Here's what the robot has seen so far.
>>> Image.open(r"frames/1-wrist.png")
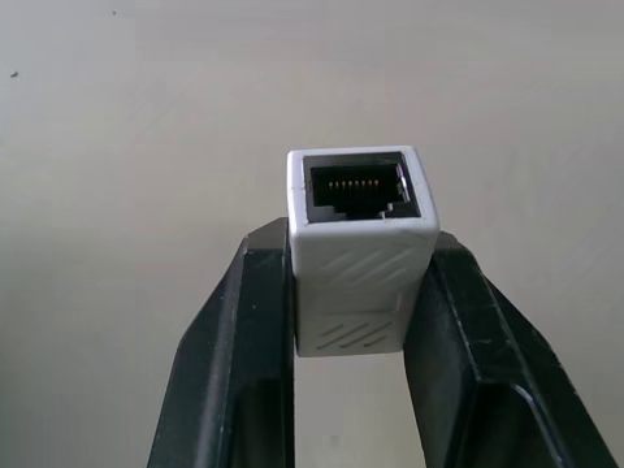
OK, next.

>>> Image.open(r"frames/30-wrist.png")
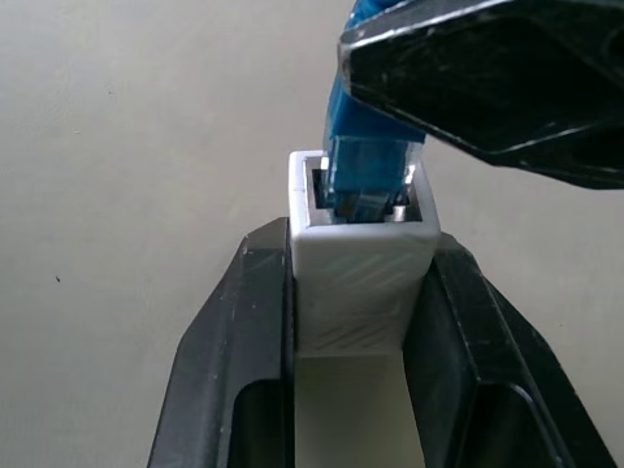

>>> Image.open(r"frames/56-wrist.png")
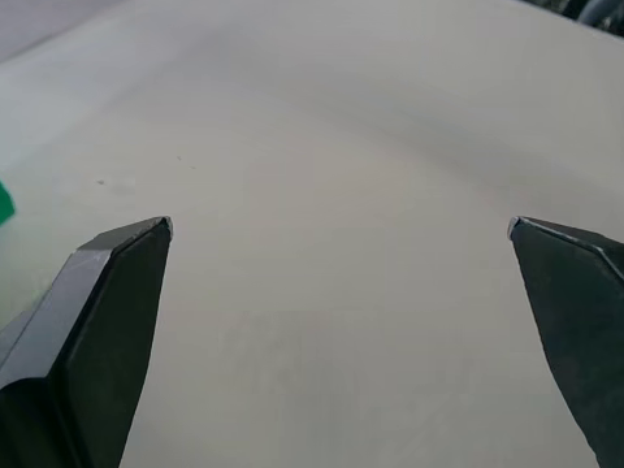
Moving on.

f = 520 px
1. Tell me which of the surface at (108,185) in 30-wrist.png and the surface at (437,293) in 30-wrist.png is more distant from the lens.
The surface at (108,185) in 30-wrist.png.
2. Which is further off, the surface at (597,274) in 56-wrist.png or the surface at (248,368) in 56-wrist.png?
The surface at (248,368) in 56-wrist.png.
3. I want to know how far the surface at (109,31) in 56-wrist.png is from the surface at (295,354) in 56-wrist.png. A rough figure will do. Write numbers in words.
Twenty-three centimetres.
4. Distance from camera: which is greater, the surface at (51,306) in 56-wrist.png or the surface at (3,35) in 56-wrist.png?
The surface at (3,35) in 56-wrist.png.
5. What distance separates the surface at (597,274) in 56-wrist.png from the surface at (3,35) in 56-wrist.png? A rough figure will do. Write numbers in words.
Thirty centimetres.
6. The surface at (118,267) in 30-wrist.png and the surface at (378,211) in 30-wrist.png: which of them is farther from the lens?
The surface at (118,267) in 30-wrist.png.
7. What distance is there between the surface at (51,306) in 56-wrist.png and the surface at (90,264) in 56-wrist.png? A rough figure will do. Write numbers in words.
One centimetre.
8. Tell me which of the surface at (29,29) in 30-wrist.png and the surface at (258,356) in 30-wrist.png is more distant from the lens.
The surface at (29,29) in 30-wrist.png.
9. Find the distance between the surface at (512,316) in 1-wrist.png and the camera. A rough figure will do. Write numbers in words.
Seven centimetres.
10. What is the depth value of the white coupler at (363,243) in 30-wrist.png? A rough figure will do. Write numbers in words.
Seven centimetres.
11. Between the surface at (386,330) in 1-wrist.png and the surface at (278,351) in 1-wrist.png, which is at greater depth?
The surface at (386,330) in 1-wrist.png.
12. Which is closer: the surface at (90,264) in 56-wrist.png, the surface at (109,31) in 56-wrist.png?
The surface at (90,264) in 56-wrist.png.
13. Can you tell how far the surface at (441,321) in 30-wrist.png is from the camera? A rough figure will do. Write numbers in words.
Seven centimetres.
